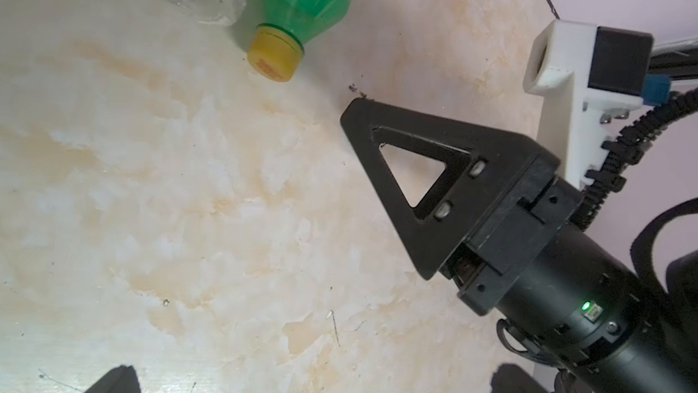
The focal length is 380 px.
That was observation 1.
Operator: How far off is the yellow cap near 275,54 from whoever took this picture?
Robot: 219 mm.
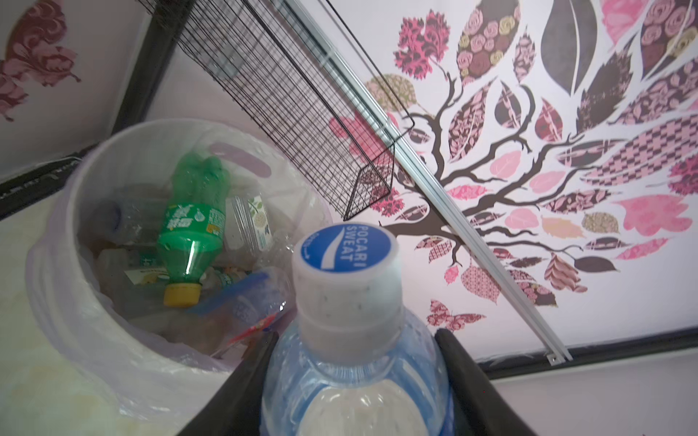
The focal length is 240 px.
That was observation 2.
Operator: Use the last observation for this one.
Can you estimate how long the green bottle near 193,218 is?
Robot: 174 mm.
